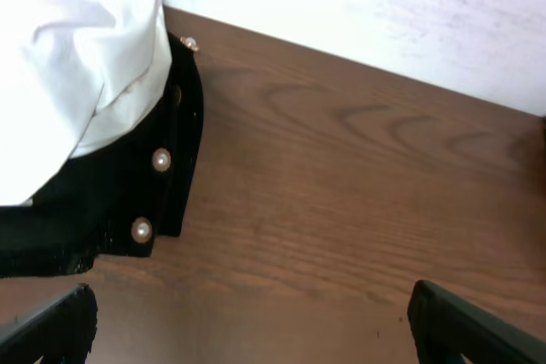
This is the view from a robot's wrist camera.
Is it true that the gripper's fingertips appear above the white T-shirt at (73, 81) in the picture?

no

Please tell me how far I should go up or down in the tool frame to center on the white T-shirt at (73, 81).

3.2 cm up

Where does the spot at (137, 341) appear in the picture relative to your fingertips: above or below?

below

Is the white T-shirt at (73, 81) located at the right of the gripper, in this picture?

no

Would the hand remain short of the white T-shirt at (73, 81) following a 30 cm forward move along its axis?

no

